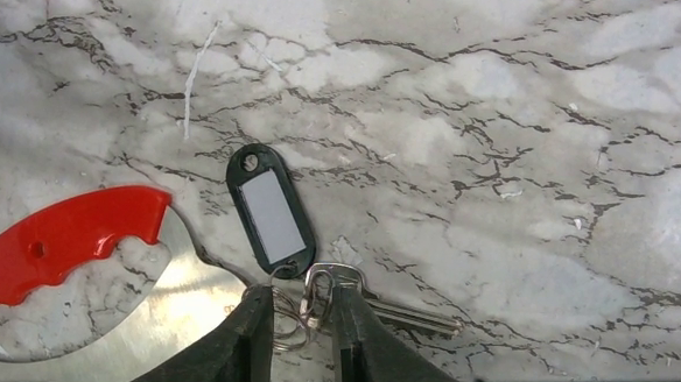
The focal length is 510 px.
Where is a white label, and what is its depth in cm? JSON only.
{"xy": [276, 228], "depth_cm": 17.3}
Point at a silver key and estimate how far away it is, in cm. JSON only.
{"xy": [400, 316], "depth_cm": 16.5}
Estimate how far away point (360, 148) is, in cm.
16.8
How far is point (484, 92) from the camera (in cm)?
15.8
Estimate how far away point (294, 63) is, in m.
0.173
